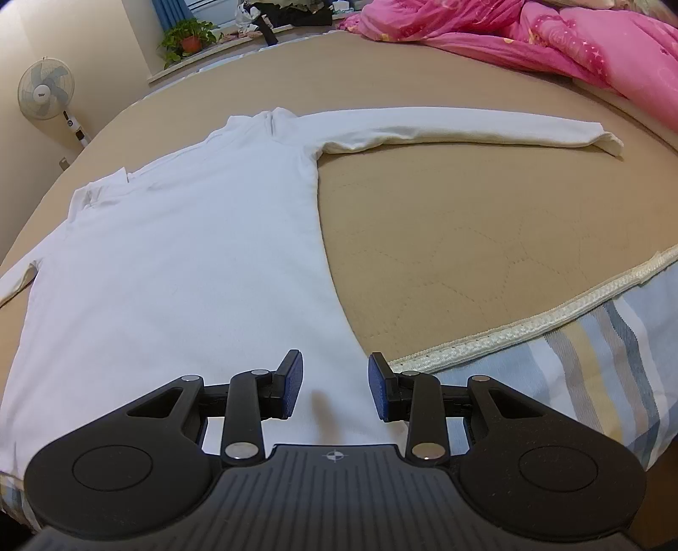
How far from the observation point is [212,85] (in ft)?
2.727

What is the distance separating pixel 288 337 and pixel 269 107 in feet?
1.626

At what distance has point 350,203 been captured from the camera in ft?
0.965

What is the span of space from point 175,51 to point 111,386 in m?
2.439

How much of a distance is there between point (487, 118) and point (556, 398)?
38.2 cm

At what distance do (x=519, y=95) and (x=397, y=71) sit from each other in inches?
10.63

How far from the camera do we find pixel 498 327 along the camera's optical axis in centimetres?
19.5

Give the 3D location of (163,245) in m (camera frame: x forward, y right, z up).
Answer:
(0.306, -0.187, 0.042)

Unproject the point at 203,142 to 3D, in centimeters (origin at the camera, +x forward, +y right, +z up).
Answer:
(46.4, -22.5, 24.0)

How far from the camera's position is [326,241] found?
0.880ft

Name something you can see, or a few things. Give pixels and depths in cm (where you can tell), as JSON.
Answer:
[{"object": "striped sheet", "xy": [593, 352], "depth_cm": 16.8}, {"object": "potted plant", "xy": [188, 36], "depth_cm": 155.7}, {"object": "pink quilt", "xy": [551, 38]}, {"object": "fan", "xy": [44, 93]}]

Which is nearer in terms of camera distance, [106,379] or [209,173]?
[106,379]

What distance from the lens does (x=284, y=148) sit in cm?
37.4

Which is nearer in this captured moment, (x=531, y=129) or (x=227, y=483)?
(x=227, y=483)

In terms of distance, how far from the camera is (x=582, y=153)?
307mm

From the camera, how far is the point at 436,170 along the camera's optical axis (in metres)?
0.311

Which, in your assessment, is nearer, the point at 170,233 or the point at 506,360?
the point at 506,360

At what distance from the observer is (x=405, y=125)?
351mm
